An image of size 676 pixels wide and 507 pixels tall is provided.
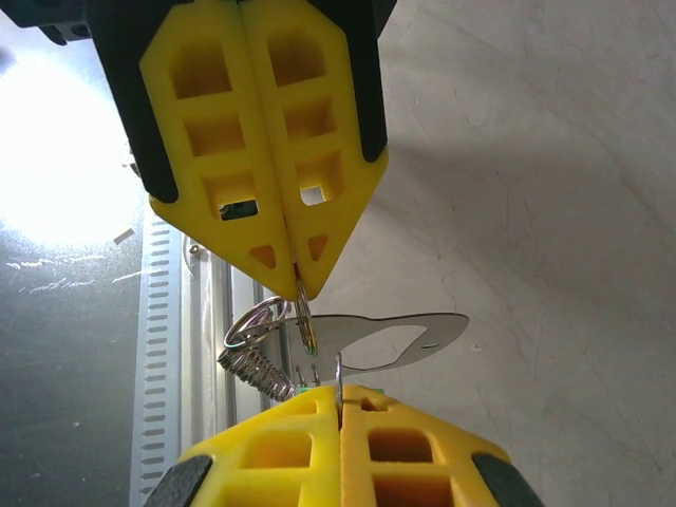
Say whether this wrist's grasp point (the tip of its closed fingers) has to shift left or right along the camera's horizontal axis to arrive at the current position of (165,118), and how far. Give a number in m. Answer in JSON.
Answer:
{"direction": "left", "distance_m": 0.034}

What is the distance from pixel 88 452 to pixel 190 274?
171mm

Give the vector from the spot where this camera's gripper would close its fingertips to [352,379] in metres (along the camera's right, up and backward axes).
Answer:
(0.015, -0.072, -0.264)

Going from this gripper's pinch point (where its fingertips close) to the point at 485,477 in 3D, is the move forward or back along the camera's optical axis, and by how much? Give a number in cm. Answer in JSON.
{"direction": "back", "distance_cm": 3.5}

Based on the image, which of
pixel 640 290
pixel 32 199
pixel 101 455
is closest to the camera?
pixel 101 455

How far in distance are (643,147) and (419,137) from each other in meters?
0.23

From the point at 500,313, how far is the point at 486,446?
0.33m

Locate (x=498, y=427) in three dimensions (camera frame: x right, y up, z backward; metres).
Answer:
(0.135, -0.141, -0.337)

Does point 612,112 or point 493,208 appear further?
point 612,112

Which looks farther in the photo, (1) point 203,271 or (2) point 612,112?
(2) point 612,112

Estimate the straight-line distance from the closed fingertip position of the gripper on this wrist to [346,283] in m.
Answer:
0.29

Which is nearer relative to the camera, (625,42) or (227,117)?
(227,117)

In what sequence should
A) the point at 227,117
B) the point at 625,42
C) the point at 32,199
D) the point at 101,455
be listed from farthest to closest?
1. the point at 625,42
2. the point at 32,199
3. the point at 101,455
4. the point at 227,117

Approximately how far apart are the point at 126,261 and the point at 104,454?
0.567 feet

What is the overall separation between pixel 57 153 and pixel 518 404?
0.53 m

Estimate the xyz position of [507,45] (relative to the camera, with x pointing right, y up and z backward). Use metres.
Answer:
(0.205, 0.246, -0.484)

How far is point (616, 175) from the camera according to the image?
41.5cm

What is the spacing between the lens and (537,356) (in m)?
0.36

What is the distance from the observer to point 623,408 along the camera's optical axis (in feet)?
1.11

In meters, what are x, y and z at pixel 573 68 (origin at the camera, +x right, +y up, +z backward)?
(0.273, 0.213, -0.468)

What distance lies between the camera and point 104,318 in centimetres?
38.5

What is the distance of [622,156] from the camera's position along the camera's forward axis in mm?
423

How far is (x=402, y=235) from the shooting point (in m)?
0.40

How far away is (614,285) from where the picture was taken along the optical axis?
374 millimetres

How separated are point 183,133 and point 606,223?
0.43 meters

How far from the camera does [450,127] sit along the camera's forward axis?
44.6 centimetres

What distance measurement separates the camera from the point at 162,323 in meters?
0.38
